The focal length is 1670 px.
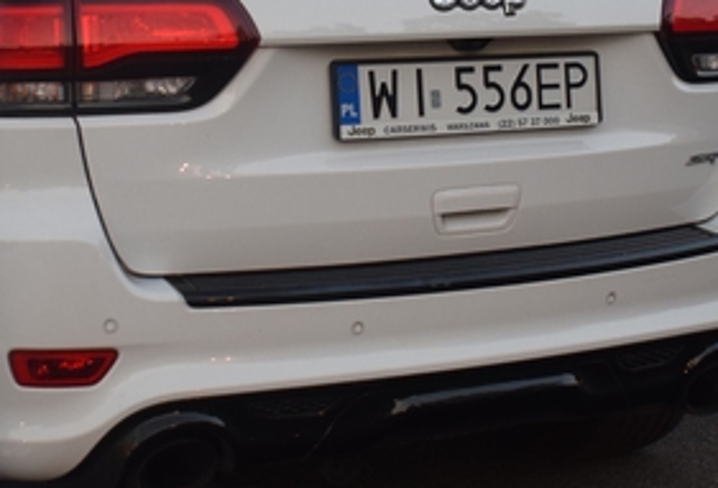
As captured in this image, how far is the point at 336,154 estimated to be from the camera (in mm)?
3017

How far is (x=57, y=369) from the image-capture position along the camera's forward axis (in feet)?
9.49

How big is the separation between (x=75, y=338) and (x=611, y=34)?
1.21 m

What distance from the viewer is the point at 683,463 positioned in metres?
4.43

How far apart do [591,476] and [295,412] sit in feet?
5.08

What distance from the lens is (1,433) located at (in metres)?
2.93

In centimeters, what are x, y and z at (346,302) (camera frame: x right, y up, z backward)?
(-2, -10, -300)

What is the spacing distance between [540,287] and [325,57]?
0.60m

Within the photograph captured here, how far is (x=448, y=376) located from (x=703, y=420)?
6.27 feet

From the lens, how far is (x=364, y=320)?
3.01m

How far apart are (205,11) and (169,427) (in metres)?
0.73

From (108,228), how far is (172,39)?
1.14 ft

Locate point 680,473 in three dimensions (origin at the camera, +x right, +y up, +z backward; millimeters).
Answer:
(825, -587, -4349)

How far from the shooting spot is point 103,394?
290 centimetres

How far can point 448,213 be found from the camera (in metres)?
3.11

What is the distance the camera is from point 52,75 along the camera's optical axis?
2.86 m

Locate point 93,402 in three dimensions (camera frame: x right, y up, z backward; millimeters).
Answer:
(-461, -274, -2904)

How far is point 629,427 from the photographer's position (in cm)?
430
